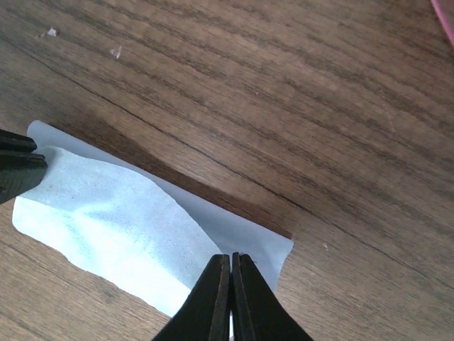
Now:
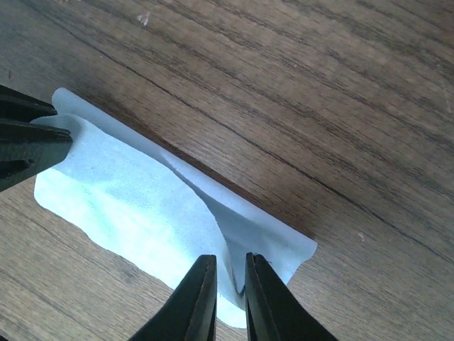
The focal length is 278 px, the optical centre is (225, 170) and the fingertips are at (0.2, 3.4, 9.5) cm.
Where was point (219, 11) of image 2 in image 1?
[186, 45]
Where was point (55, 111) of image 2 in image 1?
[35, 145]
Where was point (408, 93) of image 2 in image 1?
[357, 115]
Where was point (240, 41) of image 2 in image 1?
[206, 72]
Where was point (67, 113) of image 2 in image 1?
[45, 145]
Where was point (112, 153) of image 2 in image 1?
[92, 176]
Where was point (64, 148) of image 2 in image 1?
[37, 174]
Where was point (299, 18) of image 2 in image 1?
[257, 51]
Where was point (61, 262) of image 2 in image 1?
[40, 286]
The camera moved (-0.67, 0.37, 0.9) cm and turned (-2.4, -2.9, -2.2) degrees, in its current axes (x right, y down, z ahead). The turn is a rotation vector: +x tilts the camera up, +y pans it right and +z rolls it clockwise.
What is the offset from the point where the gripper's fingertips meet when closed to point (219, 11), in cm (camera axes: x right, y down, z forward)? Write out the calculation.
In image 1: (186, 45)
Lens distortion: small
Corrected for the turn = (186, 45) rotated by (2.4, 2.9, 2.2) degrees = (205, 30)
Disparity in y = 30 − 11 = 19 px
Pixels from centre = 30 − 170 = -140 px
Depth = (focal length × move down − pixels from centre × move ahead) / disparity = (278 × 0.37 − (-140) × 0.9) / 19 = (102.86 − (-126)) / 19 = 228.86 / 19 = 12.0 cm
Right of the camera = (x − centre x) × depth / focal length = (219 − 225) × 12.0 / 278 = -0.3 cm
Down from the camera = (y − centre y) × depth / focal length = (11 − 170) × 12.0 / 278 = -6.9 cm
From the fingertips = (right, down, depth) − fingertips = (-0.3, -6.9, 12.0) − (0.2, 3.4, 9.5) = (-0.5, -10.3, 2.5) cm
Would closing now pinch that exact spot? no
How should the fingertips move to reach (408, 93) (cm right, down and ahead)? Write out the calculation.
In image 1: (357, 115)
Lens distortion: small
Corrected for the turn = (357, 115) rotated by (2.4, 2.9, 2.2) degrees = (378, 107)
Disparity in x = 378 − 408 = -30 px
Pixels from centre = 378 − 225 = 153 px
Depth = (focal length × move right − pixels from centre × move ahead) / disparity = (278 × (-0.67) − 153 × 0.9) / (-30) = (-186.26 − 137.7) / (-30) = -323.96 / (-30) = 10.8 cm
Right of the camera = (x − centre x) × depth / focal length = (408 − 225) × 10.8 / 278 = 7.1 cm
Down from the camera = (y − centre y) × depth / focal length = (93 − 170) × 10.8 / 278 = -3.0 cm
From the fingertips = (right, down, depth) − fingertips = (7.1, -3.0, 10.8) − (0.2, 3.4, 9.5) = (6.9, -6.4, 1.3) cm
Would closing now pinch that exact spot? no
